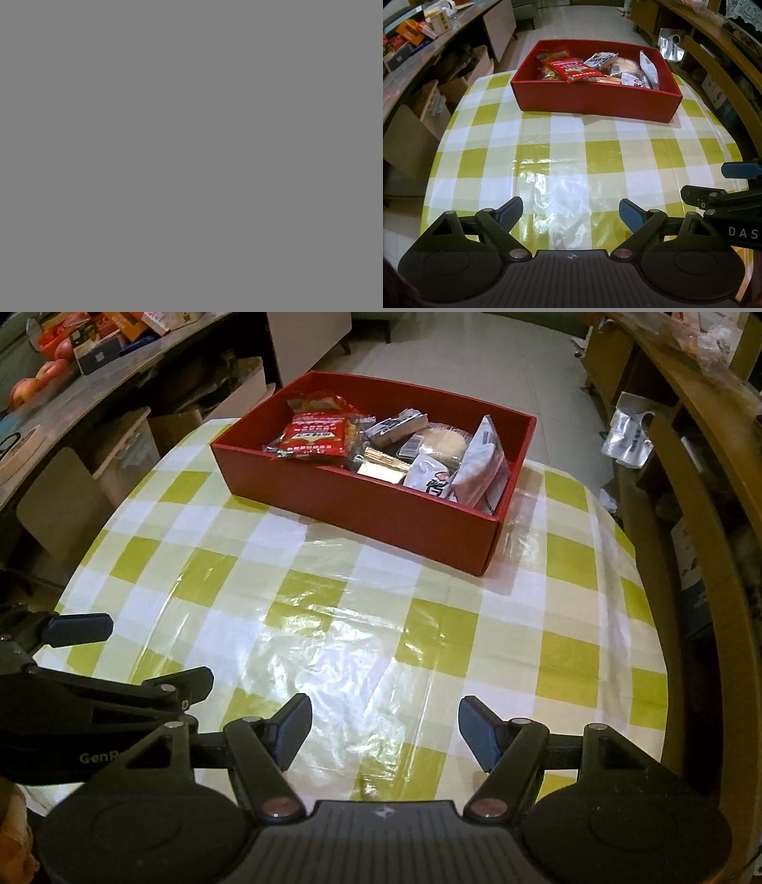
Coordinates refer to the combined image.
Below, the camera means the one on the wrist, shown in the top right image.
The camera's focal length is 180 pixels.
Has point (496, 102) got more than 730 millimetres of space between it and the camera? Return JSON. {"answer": false}
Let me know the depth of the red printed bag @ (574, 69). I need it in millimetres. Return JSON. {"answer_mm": 261}
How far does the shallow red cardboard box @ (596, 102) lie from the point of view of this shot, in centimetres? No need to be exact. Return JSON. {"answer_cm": 28}
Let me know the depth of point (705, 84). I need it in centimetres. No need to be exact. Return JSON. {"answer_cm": 54}
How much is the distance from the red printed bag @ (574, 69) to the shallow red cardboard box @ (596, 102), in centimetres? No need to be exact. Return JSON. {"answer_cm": 6}
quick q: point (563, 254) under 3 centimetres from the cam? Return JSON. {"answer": false}
